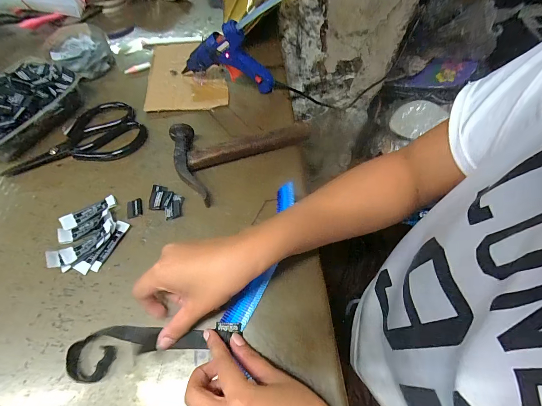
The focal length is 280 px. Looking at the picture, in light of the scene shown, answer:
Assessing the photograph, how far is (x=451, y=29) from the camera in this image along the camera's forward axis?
0.663m

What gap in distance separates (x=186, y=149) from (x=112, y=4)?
452 millimetres

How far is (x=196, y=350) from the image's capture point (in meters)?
0.267

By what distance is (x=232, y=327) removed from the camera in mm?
274

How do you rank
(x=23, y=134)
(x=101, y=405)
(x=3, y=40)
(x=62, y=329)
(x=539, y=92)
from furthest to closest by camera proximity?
(x=3, y=40), (x=23, y=134), (x=62, y=329), (x=101, y=405), (x=539, y=92)

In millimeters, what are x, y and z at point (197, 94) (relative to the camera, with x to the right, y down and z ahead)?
(-117, -171, 449)

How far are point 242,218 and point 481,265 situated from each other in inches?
8.96

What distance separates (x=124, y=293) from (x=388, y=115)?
738mm

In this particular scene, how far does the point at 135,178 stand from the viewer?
370 millimetres

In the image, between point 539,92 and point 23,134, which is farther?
point 23,134

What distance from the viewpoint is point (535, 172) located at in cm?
18.1

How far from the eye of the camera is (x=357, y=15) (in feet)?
1.521

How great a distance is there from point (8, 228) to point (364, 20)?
1.908 feet

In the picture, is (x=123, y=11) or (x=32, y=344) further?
(x=123, y=11)

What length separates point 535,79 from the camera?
0.204 m

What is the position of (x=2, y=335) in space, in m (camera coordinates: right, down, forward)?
(-0.265, 0.132, 0.266)

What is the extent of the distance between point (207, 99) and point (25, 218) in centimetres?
29.0

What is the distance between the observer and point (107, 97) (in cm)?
45.0

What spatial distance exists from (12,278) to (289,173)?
337 mm

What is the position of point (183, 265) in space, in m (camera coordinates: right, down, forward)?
(-0.076, 0.054, 0.241)

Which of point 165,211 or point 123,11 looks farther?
point 123,11

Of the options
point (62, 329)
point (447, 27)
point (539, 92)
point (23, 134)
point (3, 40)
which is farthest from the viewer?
point (447, 27)

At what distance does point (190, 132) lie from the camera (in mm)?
383
